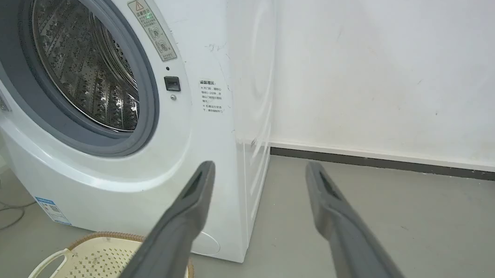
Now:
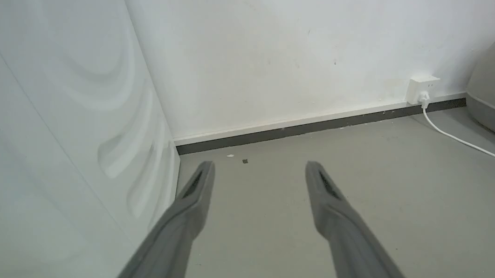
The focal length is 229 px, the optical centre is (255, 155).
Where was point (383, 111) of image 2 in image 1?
[473, 170]
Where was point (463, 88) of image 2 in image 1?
out of view
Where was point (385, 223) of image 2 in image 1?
[442, 271]
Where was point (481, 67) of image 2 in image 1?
out of view
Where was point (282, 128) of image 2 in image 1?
[365, 157]
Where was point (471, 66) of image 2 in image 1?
out of view
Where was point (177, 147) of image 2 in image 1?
[271, 148]
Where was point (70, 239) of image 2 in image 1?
[228, 195]
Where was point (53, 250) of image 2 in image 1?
[213, 198]
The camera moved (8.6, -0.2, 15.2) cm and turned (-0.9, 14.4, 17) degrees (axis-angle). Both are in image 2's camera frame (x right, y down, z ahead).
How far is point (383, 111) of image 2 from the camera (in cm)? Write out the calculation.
Match in image 1: (473, 170)
Lens distortion: too large to triangulate
Depth by eye: about 87.3 cm
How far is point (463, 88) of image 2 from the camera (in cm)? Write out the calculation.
Match in image 1: out of view, so can't triangulate
Depth by eye: about 88.9 cm
